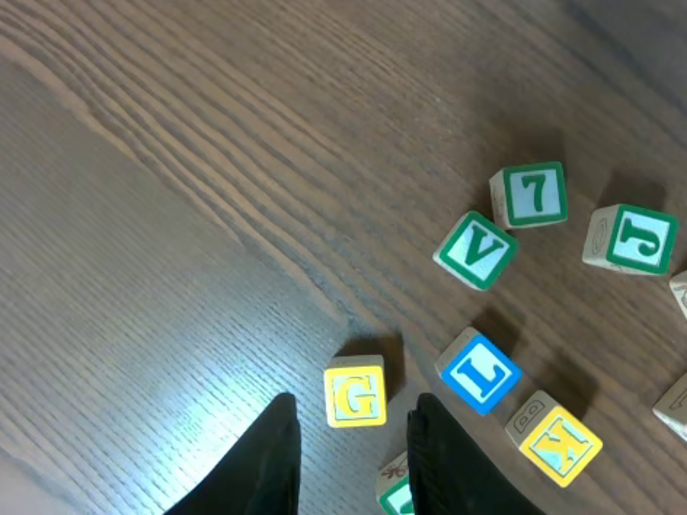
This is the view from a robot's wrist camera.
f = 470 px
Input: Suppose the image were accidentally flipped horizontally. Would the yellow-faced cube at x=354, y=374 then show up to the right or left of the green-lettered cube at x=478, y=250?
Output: right
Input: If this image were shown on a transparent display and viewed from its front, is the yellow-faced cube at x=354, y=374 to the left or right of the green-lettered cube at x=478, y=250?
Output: left
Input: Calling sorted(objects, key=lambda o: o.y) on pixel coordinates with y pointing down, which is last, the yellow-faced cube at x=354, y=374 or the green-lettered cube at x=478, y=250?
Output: the yellow-faced cube
